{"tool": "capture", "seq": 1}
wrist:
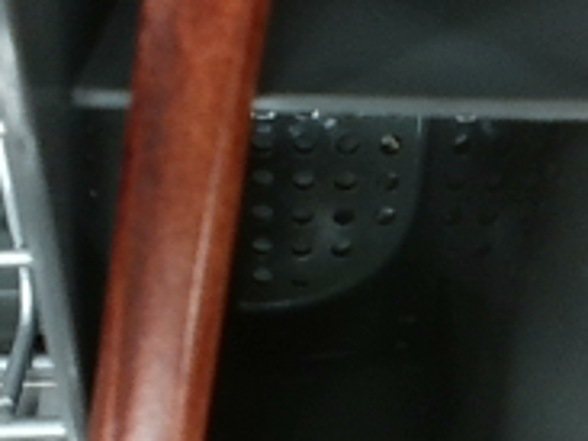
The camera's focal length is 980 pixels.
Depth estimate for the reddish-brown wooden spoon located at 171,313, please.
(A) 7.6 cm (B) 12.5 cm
A
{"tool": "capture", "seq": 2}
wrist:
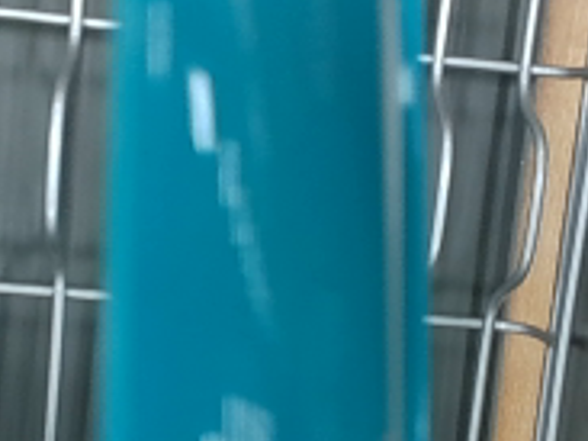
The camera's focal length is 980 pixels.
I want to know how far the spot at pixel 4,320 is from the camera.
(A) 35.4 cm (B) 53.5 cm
A
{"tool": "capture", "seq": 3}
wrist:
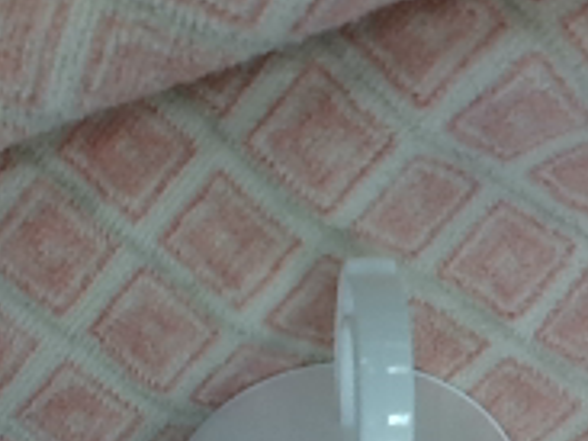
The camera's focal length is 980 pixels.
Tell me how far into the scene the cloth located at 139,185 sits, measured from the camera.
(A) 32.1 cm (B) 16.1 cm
B
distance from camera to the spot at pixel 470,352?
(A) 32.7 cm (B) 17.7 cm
B
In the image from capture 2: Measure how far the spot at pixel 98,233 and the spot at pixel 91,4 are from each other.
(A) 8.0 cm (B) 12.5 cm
A
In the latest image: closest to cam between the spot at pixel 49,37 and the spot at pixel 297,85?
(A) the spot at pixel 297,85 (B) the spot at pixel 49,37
B
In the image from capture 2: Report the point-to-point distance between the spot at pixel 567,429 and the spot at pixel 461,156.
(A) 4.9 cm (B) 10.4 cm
B
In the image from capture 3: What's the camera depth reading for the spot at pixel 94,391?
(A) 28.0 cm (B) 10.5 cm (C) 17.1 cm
C
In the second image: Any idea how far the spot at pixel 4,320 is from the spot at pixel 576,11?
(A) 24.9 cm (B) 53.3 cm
A
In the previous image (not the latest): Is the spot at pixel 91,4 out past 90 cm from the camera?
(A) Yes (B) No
B
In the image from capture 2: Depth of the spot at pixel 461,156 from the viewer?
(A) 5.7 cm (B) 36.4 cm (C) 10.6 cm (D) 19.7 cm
B
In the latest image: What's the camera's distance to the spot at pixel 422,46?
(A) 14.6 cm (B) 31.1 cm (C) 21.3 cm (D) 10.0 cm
A
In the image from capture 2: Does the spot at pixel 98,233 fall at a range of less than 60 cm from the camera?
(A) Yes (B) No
A
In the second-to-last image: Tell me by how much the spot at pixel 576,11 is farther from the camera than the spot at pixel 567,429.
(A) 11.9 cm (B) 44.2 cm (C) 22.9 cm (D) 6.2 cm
D
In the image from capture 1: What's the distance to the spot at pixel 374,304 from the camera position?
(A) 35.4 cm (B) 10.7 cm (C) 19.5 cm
C
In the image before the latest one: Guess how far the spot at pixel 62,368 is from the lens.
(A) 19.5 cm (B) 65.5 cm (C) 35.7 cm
C
